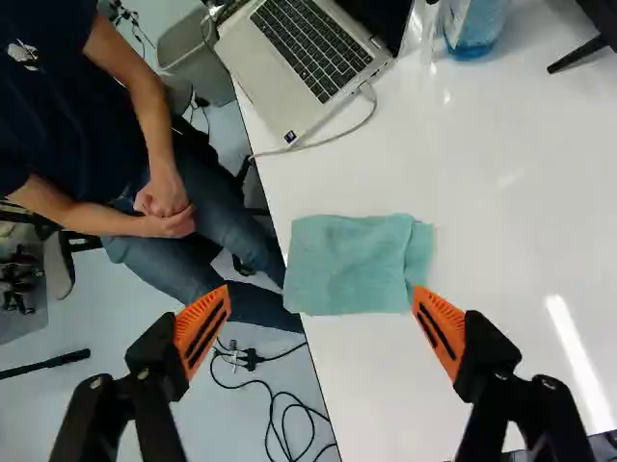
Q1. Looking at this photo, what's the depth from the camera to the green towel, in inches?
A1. 11.6

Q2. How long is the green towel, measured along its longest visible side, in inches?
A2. 7.7

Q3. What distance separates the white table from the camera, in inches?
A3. 11.3

